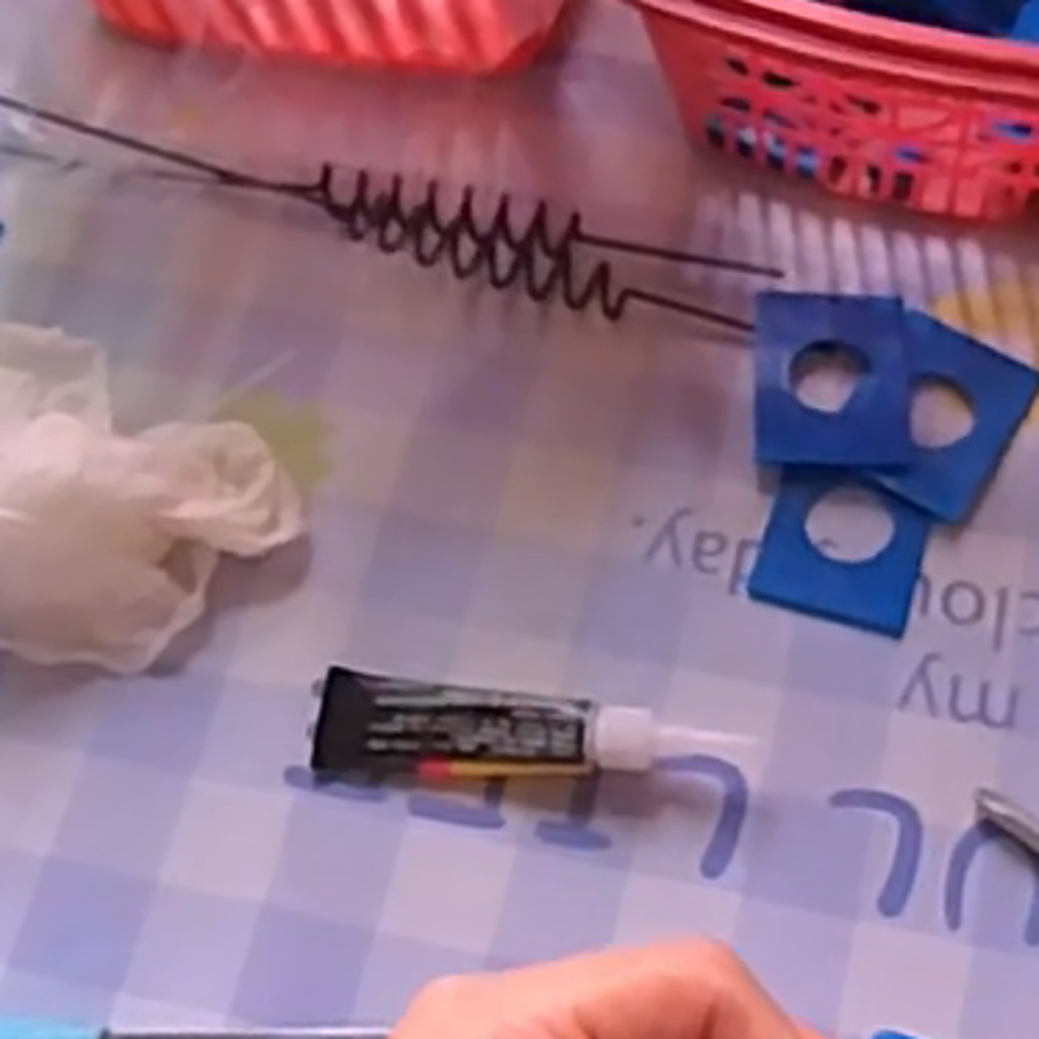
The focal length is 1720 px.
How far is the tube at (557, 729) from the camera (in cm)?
32.7
